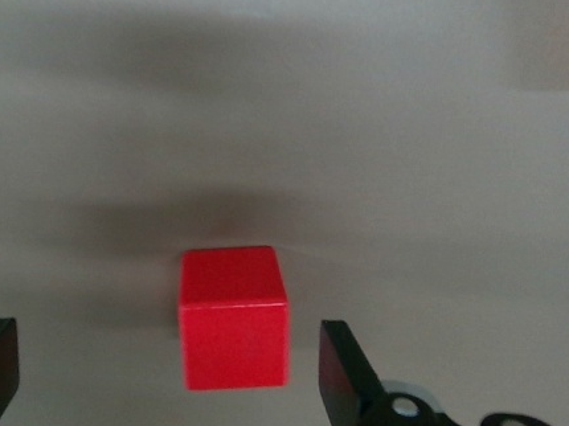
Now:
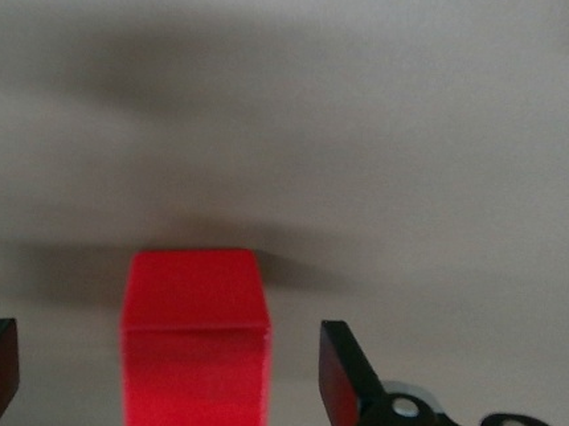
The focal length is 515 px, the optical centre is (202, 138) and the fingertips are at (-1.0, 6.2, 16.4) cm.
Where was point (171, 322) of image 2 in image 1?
[214, 300]
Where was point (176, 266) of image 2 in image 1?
[214, 259]
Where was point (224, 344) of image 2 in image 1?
[254, 317]
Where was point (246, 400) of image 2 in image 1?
[273, 358]
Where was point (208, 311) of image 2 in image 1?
[241, 291]
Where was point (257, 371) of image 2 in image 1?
[280, 336]
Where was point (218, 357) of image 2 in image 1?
[251, 327]
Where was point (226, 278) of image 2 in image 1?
[253, 266]
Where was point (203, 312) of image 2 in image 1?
[237, 293]
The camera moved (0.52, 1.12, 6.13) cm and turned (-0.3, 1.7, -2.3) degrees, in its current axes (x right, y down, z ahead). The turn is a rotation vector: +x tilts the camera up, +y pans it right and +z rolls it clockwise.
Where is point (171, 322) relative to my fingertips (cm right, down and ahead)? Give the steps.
In image 1: (214, 300)
Lens distortion: small
Corrected for the turn = (214, 300) rotated by (0.3, -1.7, 2.3) degrees = (192, 297)
Disparity in y = 297 - 322 = -25 px
Pixels from centre = 297 - 138 = 159 px
Depth = (focal length × move down - pixels from centre × move ahead) / disparity = (515 × 1.12 - 159 × 6.13) / (-25) = (576.8 - 974.67) / (-25) = -397.87 / (-25) = 15.9 cm
Right of the camera = (x - centre x) × depth / focal length = (171 - 202) × 15.9 / 515 = -1.0 cm
Down from the camera = (y - centre y) × depth / focal length = (322 - 138) × 15.9 / 515 = 5.7 cm
Offset = (right, down, depth) - fingertips = (-1.0, 5.7, 15.9) - (-1.0, 6.2, 16.4) = (0.0, -0.5, -0.5) cm
Is that point where the fingertips would close? yes
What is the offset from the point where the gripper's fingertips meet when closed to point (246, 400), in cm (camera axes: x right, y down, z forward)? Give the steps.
In image 1: (273, 358)
Lens distortion: small
Corrected for the turn = (273, 358) rotated by (0.3, -1.7, 2.3) degrees = (249, 356)
Disparity in y = 356 - 400 = -44 px
Pixels from centre = 356 - 138 = 218 px
Depth = (focal length × move down - pixels from centre × move ahead) / disparity = (515 × 1.12 - 218 × 6.13) / (-44) = (576.8 - 1336.34) / (-44) = -759.54 / (-44) = 17.3 cm
Right of the camera = (x - centre x) × depth / focal length = (246 - 202) × 17.3 / 515 = 1.5 cm
Down from the camera = (y - centre y) × depth / focal length = (400 - 138) × 17.3 / 515 = 8.8 cm
Offset = (right, down, depth) - fingertips = (1.5, 8.8, 17.3) - (-1.0, 6.2, 16.4) = (2.5, 2.6, 0.9) cm
Is that point where the fingertips would close? no
